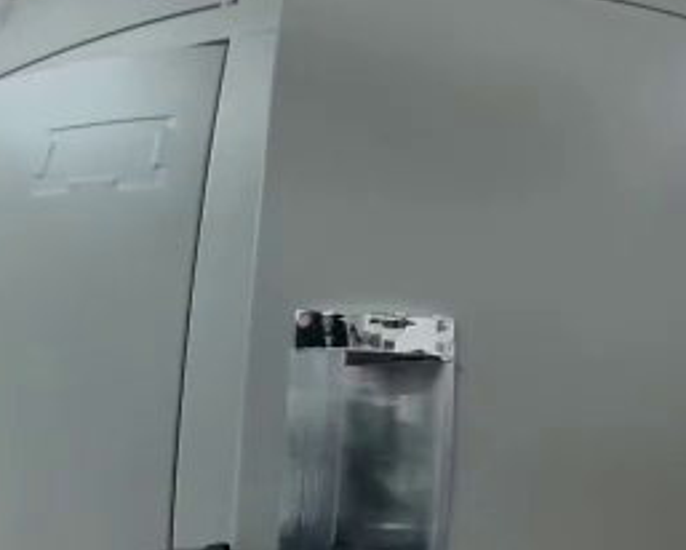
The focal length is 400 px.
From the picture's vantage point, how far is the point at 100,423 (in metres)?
0.124

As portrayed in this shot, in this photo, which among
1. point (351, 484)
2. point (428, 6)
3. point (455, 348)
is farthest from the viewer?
point (428, 6)

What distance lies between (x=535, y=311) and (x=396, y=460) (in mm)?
68

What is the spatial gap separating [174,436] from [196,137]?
12.1cm

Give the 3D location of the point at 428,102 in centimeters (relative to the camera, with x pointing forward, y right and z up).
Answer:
(15.5, 3.4, 6.7)

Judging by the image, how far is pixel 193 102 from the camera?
169 millimetres

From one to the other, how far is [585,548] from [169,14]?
11.78 inches

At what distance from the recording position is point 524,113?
6.05 inches

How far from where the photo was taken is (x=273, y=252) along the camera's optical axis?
134 millimetres

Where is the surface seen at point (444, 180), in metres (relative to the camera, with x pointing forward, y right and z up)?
(0.145, 0.036, 0.034)

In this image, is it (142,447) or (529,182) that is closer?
(142,447)

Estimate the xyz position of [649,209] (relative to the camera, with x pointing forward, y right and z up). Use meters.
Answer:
(0.134, 0.112, 0.027)

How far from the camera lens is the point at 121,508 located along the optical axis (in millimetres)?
114

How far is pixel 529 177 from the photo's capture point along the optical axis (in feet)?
0.478

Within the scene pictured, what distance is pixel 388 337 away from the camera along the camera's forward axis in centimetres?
12.4

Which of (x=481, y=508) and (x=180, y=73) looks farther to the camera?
(x=180, y=73)

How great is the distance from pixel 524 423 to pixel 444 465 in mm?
30

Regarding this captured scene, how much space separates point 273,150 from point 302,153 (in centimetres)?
1.1

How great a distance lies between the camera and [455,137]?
15.0 cm

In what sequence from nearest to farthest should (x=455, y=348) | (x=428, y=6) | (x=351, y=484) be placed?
(x=351, y=484)
(x=455, y=348)
(x=428, y=6)

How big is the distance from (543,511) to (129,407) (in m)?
0.149

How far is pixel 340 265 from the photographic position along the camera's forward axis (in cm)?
13.3

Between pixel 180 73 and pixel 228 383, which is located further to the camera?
pixel 180 73
